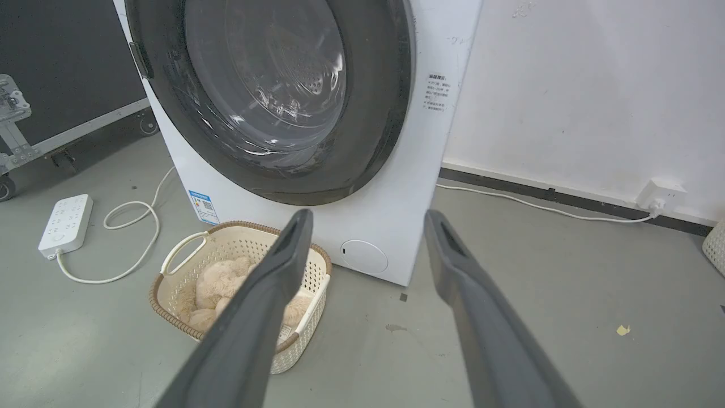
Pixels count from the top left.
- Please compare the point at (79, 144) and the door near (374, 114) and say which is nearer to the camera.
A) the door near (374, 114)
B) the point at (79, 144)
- A)
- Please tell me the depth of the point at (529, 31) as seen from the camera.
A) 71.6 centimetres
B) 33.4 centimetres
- A)
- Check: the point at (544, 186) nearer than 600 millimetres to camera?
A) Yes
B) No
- B)
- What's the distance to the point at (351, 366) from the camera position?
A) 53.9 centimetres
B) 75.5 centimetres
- A)
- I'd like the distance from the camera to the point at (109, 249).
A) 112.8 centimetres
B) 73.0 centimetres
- B)
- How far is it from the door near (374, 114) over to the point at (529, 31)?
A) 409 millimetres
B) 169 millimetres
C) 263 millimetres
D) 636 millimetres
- D)
